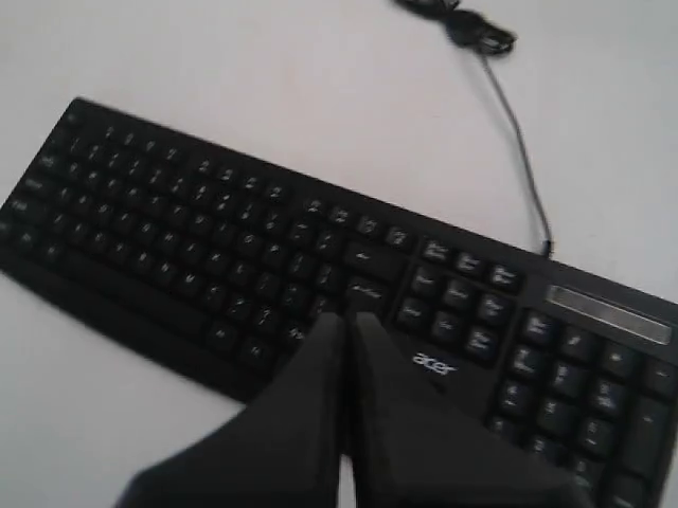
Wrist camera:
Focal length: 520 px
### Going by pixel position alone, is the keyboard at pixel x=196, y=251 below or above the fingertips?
Above

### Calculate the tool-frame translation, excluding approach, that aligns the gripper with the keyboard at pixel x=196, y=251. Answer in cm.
8.9 centimetres to the left, then 5.4 centimetres down

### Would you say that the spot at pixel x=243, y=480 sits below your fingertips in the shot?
Yes

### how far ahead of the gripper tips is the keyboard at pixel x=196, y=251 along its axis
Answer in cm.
Approximately 20.8 centimetres

